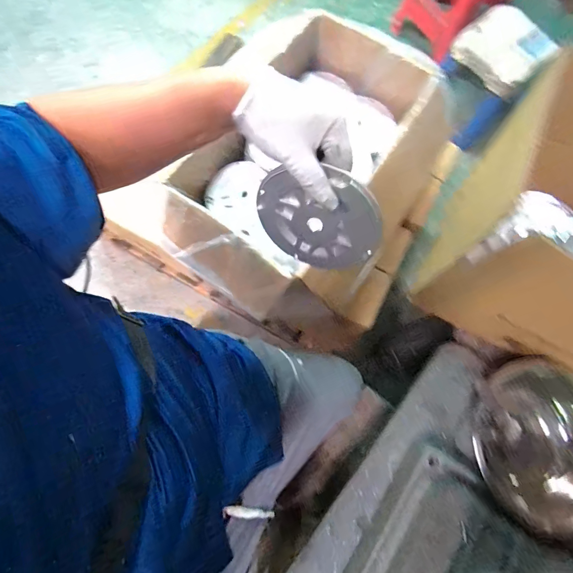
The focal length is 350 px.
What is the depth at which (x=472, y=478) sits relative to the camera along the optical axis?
50.4 cm

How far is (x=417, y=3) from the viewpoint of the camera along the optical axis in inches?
57.66

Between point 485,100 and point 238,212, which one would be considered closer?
point 238,212

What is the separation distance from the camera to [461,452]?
54.4 centimetres

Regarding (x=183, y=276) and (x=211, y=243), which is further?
(x=183, y=276)

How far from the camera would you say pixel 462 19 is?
145.8 centimetres

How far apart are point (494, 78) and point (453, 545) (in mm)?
1404

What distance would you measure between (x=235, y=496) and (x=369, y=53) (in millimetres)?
778

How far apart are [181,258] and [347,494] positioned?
0.466 m

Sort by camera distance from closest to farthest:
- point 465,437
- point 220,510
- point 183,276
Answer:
point 220,510
point 465,437
point 183,276

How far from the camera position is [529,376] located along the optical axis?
0.560 m

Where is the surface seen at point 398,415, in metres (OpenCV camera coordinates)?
(0.187, 0.216, 0.582)

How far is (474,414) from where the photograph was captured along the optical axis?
0.570 metres

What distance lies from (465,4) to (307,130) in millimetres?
1681

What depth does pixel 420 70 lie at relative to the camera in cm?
59.8

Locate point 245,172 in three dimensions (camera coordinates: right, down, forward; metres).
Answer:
(-0.076, -0.212, 0.647)

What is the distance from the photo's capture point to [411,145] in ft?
1.841

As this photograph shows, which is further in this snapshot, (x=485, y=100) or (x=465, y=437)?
(x=485, y=100)

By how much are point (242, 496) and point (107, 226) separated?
3.302ft

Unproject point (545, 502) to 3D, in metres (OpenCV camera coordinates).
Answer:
(0.387, 0.323, 0.520)

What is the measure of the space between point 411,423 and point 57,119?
0.613 metres

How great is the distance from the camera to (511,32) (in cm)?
118.5

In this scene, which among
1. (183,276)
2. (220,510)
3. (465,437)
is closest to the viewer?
(220,510)
